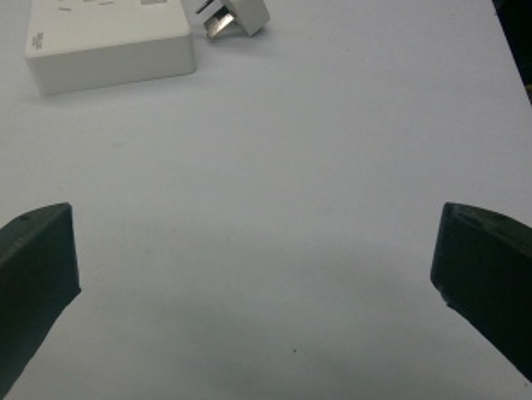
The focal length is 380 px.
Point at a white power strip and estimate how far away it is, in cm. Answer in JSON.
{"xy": [107, 31], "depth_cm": 19.7}
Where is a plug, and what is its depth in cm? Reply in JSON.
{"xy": [241, 11], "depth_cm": 21.5}
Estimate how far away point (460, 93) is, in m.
0.199
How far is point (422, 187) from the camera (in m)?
0.161
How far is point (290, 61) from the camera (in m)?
0.220
